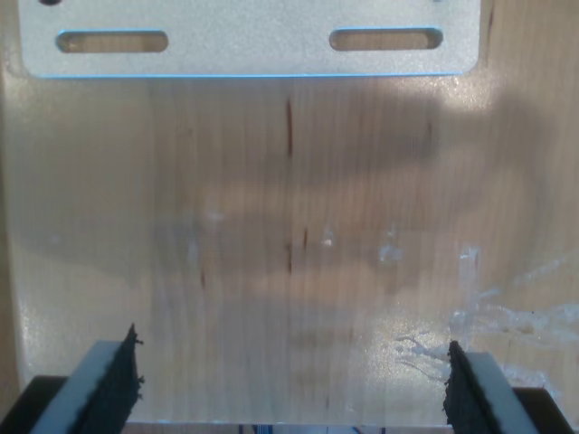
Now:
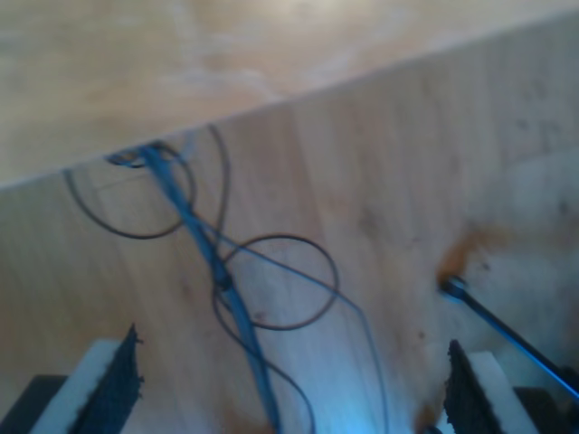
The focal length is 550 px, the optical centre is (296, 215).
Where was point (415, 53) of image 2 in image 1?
out of view
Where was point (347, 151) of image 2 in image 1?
out of view
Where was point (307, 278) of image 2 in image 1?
out of view
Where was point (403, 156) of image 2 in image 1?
out of view
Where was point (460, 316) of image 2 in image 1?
out of view
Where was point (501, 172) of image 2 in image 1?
out of view
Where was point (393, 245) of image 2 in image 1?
out of view
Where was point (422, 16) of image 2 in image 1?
out of view
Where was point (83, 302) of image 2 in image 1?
out of view
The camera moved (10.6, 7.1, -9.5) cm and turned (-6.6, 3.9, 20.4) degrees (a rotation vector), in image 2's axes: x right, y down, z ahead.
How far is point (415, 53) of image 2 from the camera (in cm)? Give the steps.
Same point in image 1: out of view, so can't triangulate
Estimated depth ≈ 30.0 cm
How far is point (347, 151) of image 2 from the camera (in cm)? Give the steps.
Same point in image 1: out of view, so can't triangulate
Estimated depth ≈ 33.3 cm
